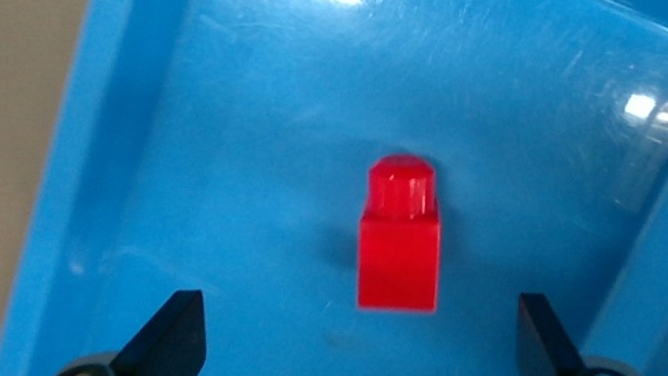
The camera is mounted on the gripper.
Question: What horizontal direction, left or right, takes the red block at (x=399, y=233) to the blue tray at (x=144, y=63) in this picture?
Answer: left

Question: Does the blue tray at (x=144, y=63) need to move down or up in the image so that it reaches the red block at (x=399, y=233)?
Answer: down

Question: Would you say the red block at (x=399, y=233) is wider than 6 cm?
Answer: no

